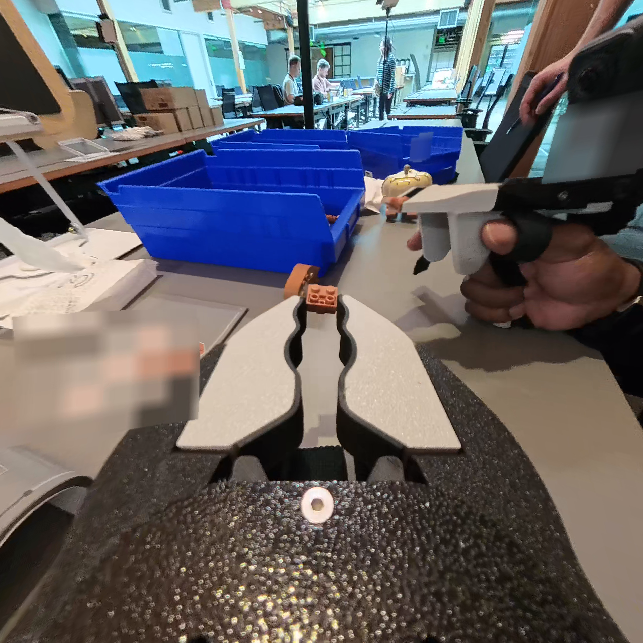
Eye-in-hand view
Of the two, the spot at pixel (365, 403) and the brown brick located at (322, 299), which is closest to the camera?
The spot at pixel (365, 403), it seems.
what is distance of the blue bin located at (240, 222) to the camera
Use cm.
Roughly 30.5 cm from the viewpoint.
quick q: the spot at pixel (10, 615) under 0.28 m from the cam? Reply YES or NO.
YES
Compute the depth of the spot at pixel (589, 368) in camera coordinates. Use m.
I'd estimate 0.217 m.
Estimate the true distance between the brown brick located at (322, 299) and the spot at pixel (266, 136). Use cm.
Best guess: 83.9 cm.
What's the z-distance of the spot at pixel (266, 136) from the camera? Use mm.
Its depth is about 778 mm.
